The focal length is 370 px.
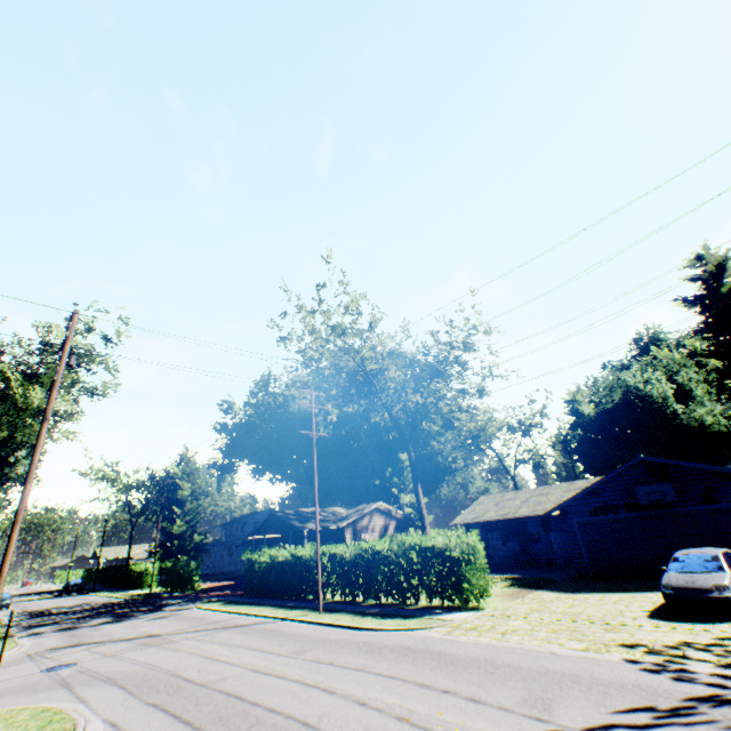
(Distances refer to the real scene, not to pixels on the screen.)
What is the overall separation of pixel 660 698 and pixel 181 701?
34.1 ft

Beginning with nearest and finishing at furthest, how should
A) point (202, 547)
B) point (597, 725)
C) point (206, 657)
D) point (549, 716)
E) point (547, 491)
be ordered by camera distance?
1. point (597, 725)
2. point (549, 716)
3. point (206, 657)
4. point (547, 491)
5. point (202, 547)

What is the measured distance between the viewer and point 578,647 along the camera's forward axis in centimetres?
964

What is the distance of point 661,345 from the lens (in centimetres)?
6600

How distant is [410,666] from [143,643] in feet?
42.4

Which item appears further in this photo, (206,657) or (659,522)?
(659,522)

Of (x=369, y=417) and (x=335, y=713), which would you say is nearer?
(x=335, y=713)

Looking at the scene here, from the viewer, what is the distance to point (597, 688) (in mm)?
7367

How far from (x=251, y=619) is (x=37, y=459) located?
508 inches

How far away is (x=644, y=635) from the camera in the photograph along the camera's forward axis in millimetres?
9953

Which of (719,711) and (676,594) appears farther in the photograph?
(676,594)

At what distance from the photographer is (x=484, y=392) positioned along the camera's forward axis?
120ft

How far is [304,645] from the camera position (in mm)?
12727

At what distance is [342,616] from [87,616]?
2230cm

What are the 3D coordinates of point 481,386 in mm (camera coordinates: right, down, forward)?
(11339, 2067, 35750)

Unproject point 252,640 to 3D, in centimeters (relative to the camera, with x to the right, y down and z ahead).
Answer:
(-439, 1072, 1426)

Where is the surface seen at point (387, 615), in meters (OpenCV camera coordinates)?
(0.95, 10.68, 15.64)

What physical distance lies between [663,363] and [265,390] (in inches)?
2623

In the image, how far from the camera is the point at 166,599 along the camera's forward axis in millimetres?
31156

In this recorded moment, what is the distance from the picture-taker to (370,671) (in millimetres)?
9617

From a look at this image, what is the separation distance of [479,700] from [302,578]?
58.6ft

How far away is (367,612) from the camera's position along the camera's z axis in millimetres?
16547

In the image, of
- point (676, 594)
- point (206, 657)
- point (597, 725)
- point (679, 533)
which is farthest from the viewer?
point (679, 533)
